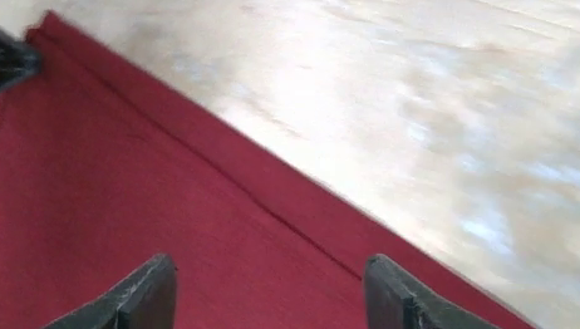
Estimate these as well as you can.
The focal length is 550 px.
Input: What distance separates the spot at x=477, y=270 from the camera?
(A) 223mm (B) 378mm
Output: (A) 223mm
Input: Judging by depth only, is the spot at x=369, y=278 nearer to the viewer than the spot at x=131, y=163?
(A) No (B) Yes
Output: (B) Yes
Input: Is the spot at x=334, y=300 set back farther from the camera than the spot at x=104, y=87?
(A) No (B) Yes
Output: (A) No
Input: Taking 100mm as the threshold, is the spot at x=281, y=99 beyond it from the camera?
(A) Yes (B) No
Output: (A) Yes
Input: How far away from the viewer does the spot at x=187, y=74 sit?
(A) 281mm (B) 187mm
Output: (A) 281mm
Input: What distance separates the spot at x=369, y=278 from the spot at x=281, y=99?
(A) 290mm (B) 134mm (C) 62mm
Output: (B) 134mm
